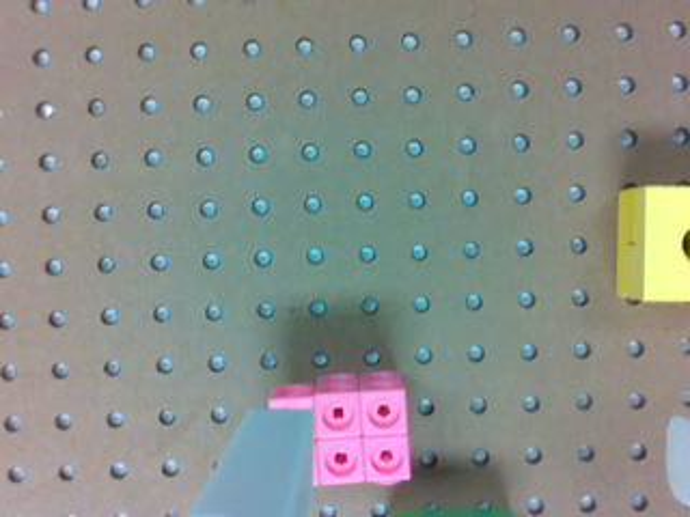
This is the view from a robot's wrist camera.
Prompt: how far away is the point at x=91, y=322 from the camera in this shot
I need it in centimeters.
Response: 31.4 cm.

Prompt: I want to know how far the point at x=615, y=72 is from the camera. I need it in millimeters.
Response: 310 mm.

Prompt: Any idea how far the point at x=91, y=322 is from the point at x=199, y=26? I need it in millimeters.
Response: 148 mm.

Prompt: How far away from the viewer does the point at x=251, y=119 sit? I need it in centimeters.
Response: 31.2 cm.

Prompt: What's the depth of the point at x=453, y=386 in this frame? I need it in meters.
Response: 0.314 m.

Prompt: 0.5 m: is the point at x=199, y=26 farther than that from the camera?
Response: No.

